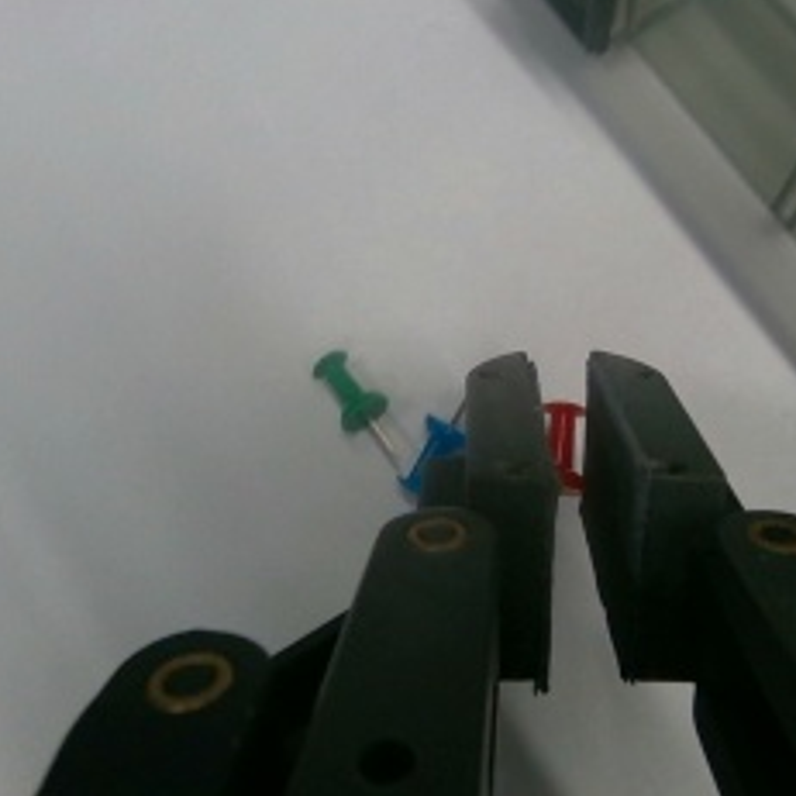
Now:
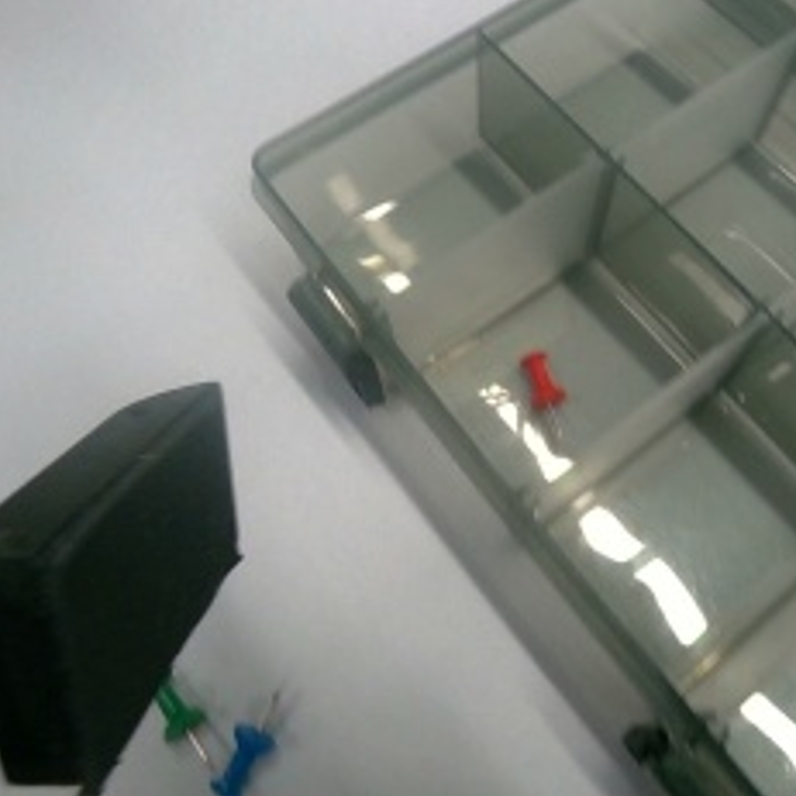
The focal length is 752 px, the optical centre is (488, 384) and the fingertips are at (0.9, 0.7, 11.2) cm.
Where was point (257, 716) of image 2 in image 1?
[449, 408]
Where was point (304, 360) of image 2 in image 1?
[501, 7]
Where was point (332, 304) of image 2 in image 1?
out of view
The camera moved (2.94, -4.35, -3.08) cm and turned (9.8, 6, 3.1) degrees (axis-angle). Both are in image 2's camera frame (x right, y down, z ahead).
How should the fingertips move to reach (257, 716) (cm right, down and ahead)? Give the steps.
Match in image 1: (449, 408)
Lens distortion: small
With the camera's turn undone = (449, 408) rotated by (-9.8, -6, -3.1) degrees = (372, 544)
Shift in y = 544 - 716 = -172 px
Pixels from centre = 544 - 384 = 160 px
Depth = (focal length × move down - pixels from centre × move ahead) / shift = (752 × (-4.35) - 160 × (-3.08)) / (-172) = (-3271.2 - (-492.8)) / (-172) = -2778.4 / (-172) = 16.2 cm
Right of the camera = (x - centre x) × depth / focal length = (257 - 488) × 16.2 / 752 = -5.0 cm
Down from the camera = (y - centre y) × depth / focal length = (716 - 384) × 16.2 / 752 = 7.2 cm
Offset = (right, down, depth) - fingertips = (-5.0, 7.2, 16.2) - (0.9, 0.7, 11.2) = (-5.9, 6.5, 5.0) cm
Between the fingers? no
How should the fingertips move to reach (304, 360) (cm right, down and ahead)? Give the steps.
Match in image 1: (501, 7)
Lens distortion: small
With the camera's turn undone = (501, 7) rotated by (-9.8, -6, -3.1) degrees = (408, 157)
Shift in y = 157 - 360 = -203 px
Pixels from centre = 157 - 384 = -227 px
Depth = (focal length × move down - pixels from centre × move ahead) / shift = (752 × (-4.35) - (-227) × (-3.08)) / (-203) = (-3271.2 - 699.16) / (-203) = -3970.36 / (-203) = 19.6 cm
Right of the camera = (x - centre x) × depth / focal length = (304 - 488) × 19.6 / 752 = -4.8 cm
Down from the camera = (y - centre y) × depth / focal length = (360 - 384) × 19.6 / 752 = -0.6 cm
Offset = (right, down, depth) - fingertips = (-4.8, -0.6, 19.6) - (0.9, 0.7, 11.2) = (-5.7, -1.3, 8.4) cm
Between the fingers? no
